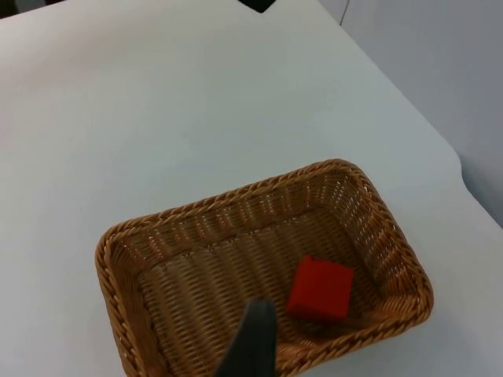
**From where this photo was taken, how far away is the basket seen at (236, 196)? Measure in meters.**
0.488 m

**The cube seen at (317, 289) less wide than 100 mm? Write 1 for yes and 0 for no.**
1

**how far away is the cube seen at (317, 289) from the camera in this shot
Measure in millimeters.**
451 mm

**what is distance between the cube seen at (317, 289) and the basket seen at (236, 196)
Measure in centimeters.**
12.3 cm

